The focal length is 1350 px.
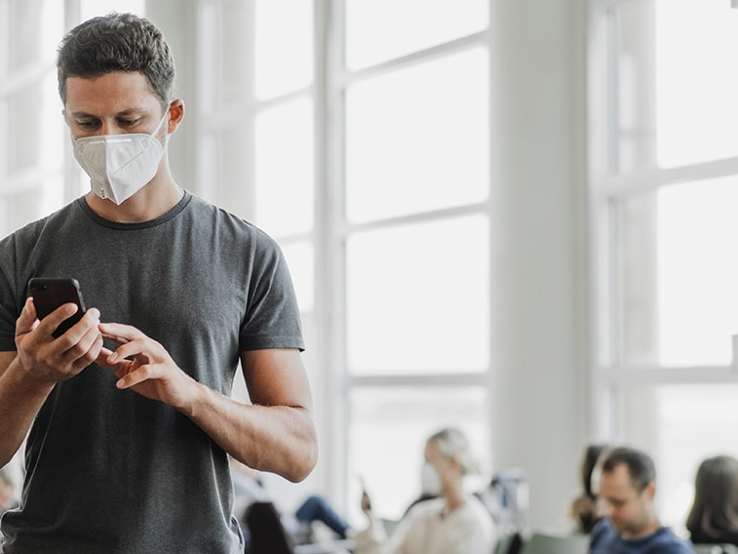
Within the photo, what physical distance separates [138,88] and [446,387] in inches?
252

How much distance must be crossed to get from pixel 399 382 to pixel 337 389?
0.69 meters

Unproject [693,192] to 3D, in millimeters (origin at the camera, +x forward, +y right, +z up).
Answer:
(6428, 1526, 397)

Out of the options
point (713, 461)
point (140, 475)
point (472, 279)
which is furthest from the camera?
point (472, 279)

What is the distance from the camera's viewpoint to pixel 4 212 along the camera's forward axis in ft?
46.4

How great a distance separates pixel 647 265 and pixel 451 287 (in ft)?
5.49

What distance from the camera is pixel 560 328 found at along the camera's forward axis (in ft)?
22.5

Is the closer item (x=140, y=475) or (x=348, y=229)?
(x=140, y=475)

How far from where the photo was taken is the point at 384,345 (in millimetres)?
8739

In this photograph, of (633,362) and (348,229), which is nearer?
(633,362)

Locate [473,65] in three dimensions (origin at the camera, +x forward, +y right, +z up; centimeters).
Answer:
(796, 61, 124)

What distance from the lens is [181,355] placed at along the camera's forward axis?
1.81 m

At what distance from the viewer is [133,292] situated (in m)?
1.82

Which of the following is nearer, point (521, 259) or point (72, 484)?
point (72, 484)

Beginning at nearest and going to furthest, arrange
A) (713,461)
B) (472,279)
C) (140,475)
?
(140,475) → (713,461) → (472,279)

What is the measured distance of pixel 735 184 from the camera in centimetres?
624

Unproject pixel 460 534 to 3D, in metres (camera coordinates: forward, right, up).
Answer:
(6.03, 0.41, -1.15)

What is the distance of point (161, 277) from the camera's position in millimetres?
1821

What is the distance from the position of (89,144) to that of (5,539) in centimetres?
55

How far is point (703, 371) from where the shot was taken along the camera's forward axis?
249 inches

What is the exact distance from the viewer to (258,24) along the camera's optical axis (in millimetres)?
10223

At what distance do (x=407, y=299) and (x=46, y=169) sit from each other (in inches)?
234

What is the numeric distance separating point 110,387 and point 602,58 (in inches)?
214
